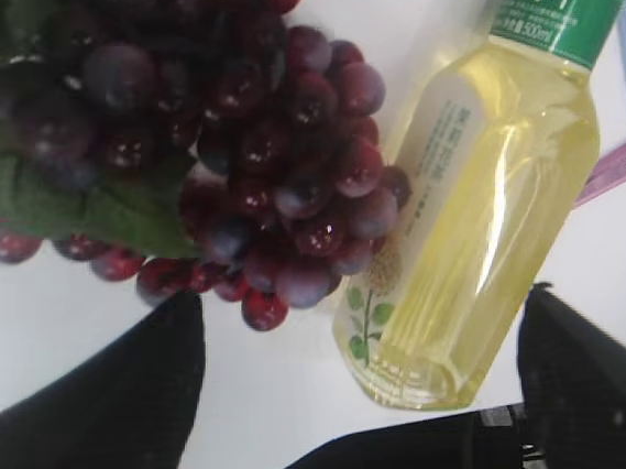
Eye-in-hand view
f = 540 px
* **the grape @ <375, 213> depth from viewpoint:** 18.3 centimeters
* **width across the grape @ <375, 213>:** 1.8 centimeters
* **the bottle @ <500, 152> distance to camera:** 18.9 centimeters
* **distance the bottle @ <500, 152> to the grape @ <375, 213>:** 4.9 centimeters
